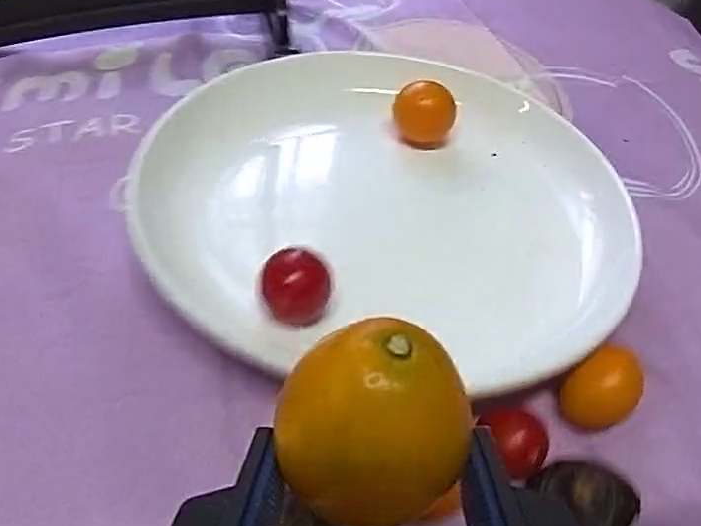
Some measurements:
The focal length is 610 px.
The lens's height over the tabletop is 0.22 m.
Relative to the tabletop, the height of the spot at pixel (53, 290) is 0.00 m.
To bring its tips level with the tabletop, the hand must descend 0.10 m.
